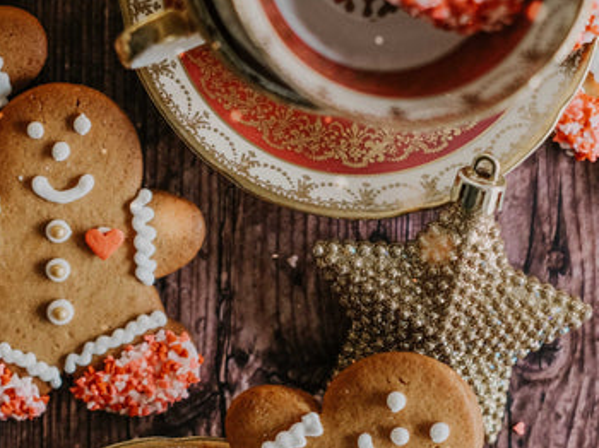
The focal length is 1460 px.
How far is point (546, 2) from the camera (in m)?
0.414
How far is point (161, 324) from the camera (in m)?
0.465
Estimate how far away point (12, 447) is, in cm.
48.0
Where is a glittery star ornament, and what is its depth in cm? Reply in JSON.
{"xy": [449, 293], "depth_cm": 44.7}
